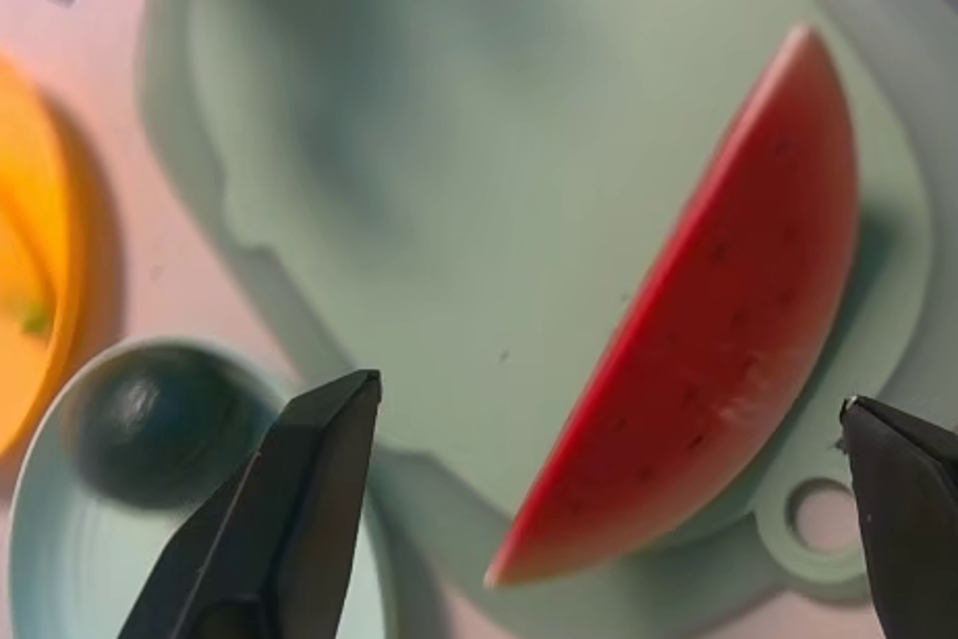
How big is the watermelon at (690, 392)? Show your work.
Real size: about 11.8 cm
Endpoints: (595, 563), (847, 112)
Apparent size = sqrt((847 - 595)^2 + (563 - 112)^2) = 517 px
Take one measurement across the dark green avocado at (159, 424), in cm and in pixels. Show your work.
Real size: about 5.8 cm
Endpoints: (94, 490), (220, 364)
Apparent size = sqrt((220 - 94)^2 + (490 - 364)^2) = 178 px
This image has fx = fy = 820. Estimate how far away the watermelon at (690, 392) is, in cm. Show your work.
Depth = focal length * real size / apparent size = 820 * 11.8 / 517 = 18.7 cm
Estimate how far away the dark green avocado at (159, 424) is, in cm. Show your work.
Depth = focal length * real size / apparent size = 820 * 5.8 / 178 = 26.7 cm
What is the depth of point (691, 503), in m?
0.203
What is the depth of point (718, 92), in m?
0.218
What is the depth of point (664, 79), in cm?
22.6
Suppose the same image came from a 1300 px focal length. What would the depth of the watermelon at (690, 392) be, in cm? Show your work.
Depth = focal length * real size / apparent size = 1300 * 11.8 / 517 = 29.7 cm
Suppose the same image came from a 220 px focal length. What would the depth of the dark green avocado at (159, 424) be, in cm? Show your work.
Depth = focal length * real size / apparent size = 220 * 5.8 / 178 = 7.2 cm
